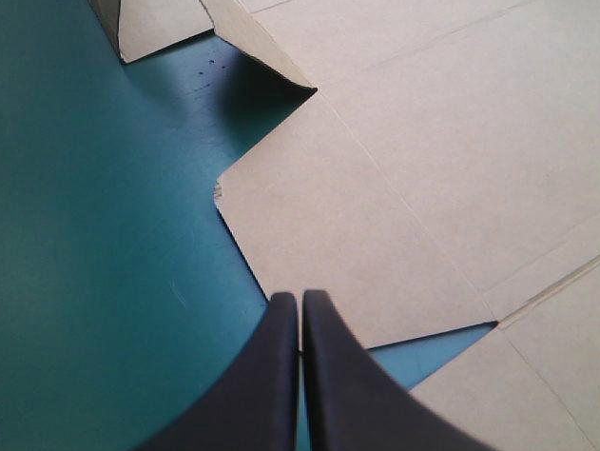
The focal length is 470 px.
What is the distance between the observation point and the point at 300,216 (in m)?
0.276

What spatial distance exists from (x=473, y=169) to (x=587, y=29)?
163 mm

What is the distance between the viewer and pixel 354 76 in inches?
12.76

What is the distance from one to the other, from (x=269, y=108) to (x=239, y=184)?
0.201ft

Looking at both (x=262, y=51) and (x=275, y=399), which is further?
(x=262, y=51)

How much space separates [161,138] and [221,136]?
1.50 inches

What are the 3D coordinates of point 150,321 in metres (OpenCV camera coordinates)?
(-0.078, 0.050, 0.248)

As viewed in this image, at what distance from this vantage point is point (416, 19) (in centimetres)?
34.9

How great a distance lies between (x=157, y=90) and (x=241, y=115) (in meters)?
0.062

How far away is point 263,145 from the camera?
0.977 feet

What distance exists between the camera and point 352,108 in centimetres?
31.2

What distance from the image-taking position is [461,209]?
0.279m

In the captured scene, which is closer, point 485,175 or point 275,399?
point 275,399

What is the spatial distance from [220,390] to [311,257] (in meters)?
0.190

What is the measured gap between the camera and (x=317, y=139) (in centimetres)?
30.0

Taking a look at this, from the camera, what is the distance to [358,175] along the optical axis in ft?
0.948

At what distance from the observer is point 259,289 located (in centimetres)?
26.0

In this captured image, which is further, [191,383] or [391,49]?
[391,49]

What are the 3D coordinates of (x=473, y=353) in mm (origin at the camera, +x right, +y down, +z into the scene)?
(87, 64, 244)

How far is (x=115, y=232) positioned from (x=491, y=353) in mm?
212

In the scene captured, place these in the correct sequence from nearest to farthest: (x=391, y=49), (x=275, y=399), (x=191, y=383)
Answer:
(x=275, y=399) < (x=191, y=383) < (x=391, y=49)

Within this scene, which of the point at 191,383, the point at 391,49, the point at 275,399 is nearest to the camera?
the point at 275,399

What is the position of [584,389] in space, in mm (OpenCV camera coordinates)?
(138, 80, 237)
